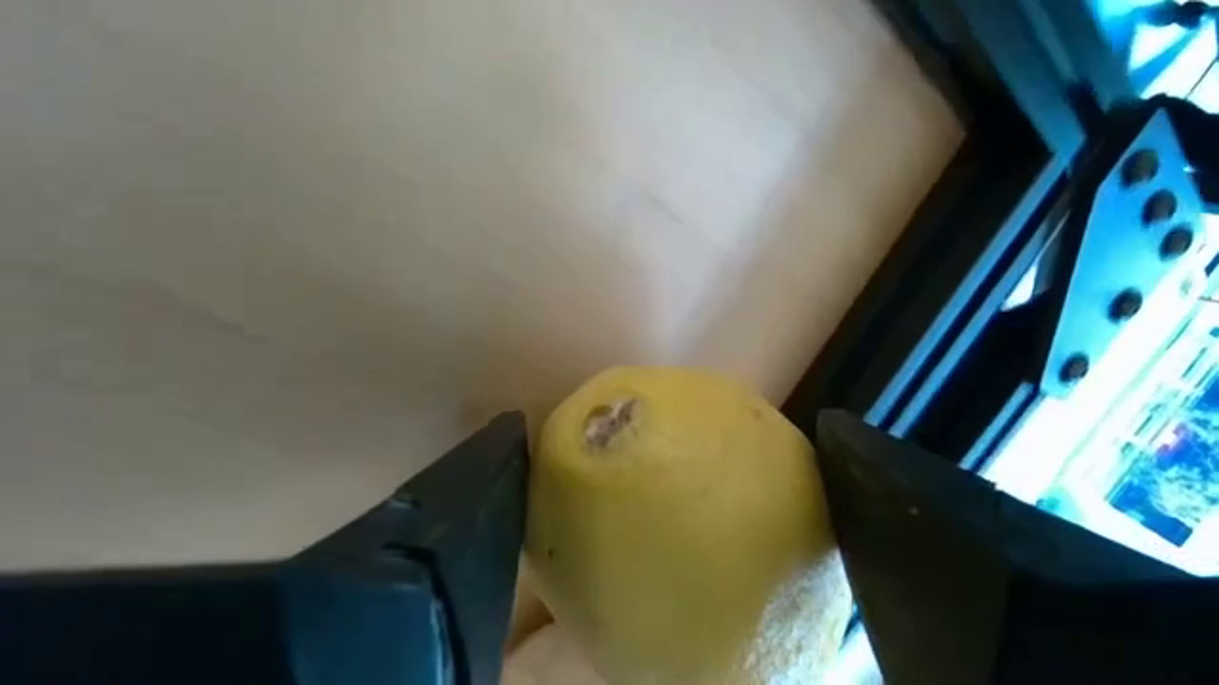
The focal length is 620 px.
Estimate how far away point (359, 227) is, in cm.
9.3
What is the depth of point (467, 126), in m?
0.094
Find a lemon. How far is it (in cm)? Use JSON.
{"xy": [682, 558], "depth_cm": 8.3}
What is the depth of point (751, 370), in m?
0.146
